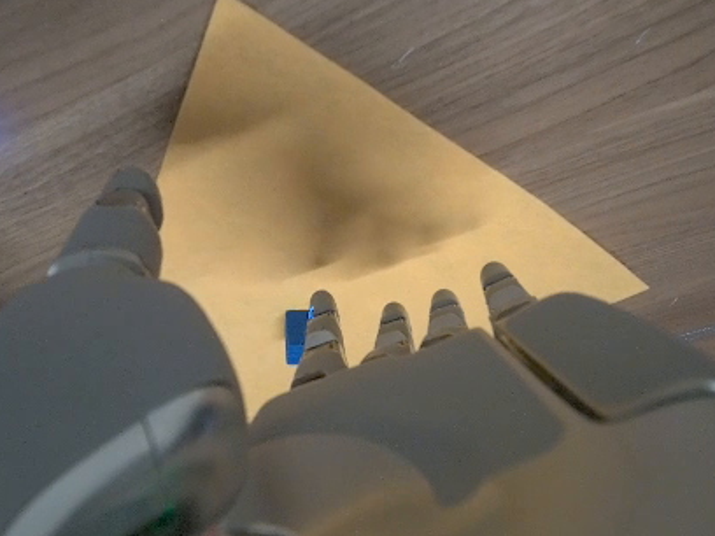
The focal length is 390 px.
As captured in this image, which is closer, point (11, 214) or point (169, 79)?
point (169, 79)

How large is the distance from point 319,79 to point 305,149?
0.033 metres

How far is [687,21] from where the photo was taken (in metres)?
0.178

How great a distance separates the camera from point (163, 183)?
19.8 cm

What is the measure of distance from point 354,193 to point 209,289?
0.121m

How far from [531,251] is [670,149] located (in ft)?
0.269

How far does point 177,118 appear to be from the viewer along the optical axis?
17.5cm

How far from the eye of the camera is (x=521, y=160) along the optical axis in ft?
0.711

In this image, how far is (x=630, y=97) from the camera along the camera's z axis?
7.83 inches

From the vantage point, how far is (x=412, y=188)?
0.724 feet

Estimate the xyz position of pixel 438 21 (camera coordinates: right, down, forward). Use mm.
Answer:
(32, -92, 163)

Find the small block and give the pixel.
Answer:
(297, 337)

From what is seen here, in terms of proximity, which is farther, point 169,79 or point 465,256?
point 465,256

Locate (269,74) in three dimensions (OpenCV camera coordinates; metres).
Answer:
(-0.039, -0.077, 0.167)

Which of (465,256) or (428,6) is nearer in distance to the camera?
(428,6)

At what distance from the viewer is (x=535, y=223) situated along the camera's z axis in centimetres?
25.1

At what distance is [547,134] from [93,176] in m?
0.232

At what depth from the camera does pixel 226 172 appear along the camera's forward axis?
0.651 ft
